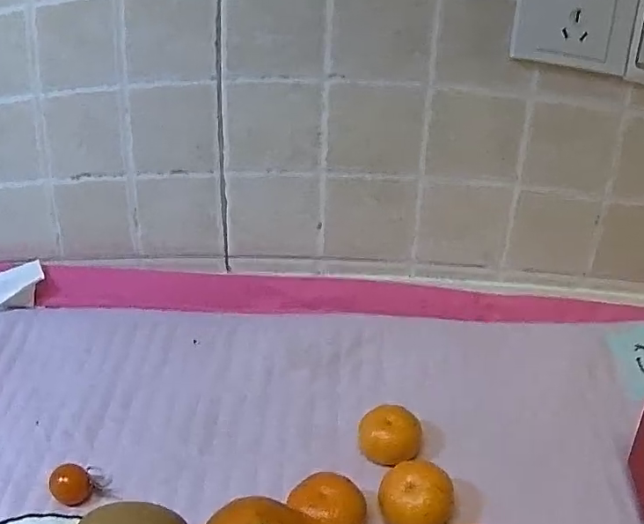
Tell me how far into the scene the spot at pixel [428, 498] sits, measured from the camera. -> 31.4cm.
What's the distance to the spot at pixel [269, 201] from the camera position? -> 50.8cm.
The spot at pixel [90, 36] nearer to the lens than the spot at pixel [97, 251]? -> Yes.
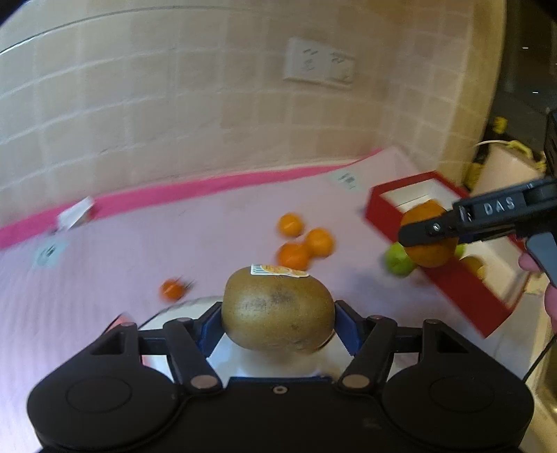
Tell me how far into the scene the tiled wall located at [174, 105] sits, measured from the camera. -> 33.6cm.
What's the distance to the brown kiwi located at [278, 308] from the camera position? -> 11.3cm.
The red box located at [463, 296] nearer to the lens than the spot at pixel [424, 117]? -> Yes.
